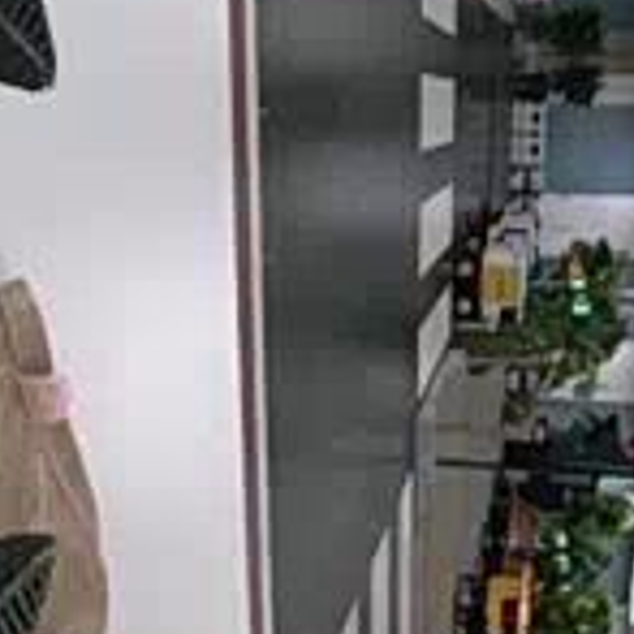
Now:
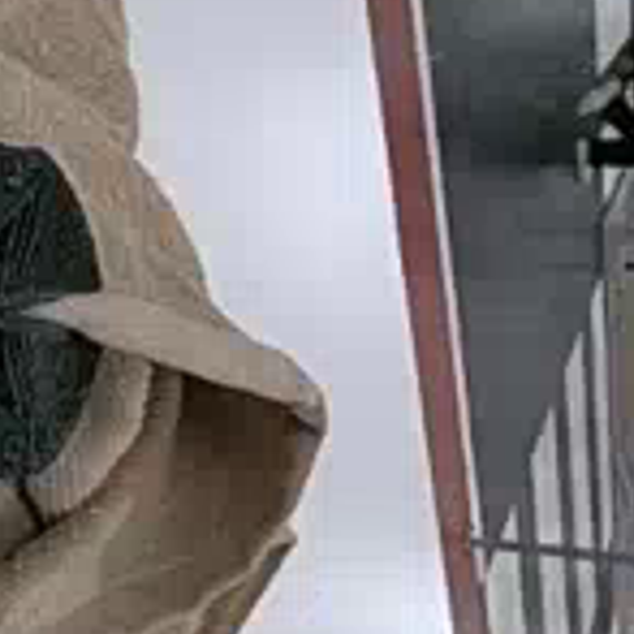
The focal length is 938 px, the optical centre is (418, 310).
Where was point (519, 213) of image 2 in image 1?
[337, 406]
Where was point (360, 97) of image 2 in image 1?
[224, 366]
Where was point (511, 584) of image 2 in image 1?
out of view
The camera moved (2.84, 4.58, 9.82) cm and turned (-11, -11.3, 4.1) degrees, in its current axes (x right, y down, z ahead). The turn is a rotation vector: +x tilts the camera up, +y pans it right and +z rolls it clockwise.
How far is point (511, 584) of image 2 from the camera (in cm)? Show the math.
In image 1: out of view, so can't triangulate
Depth: about 443.5 cm
